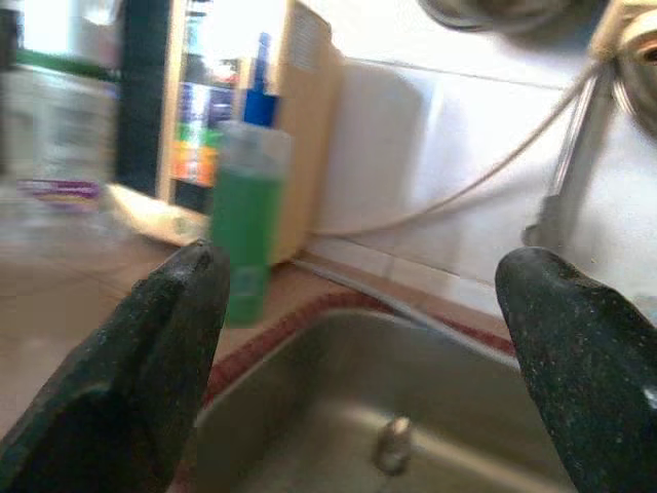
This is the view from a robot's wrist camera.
camera range to the spot at (229, 139): 322 mm
the spot at (589, 123) camera range: 425 mm
viewer distance to the spot at (346, 104): 546 mm
depth at the spot at (416, 313): 469 mm
the spot at (311, 419) distance from lens: 465 mm
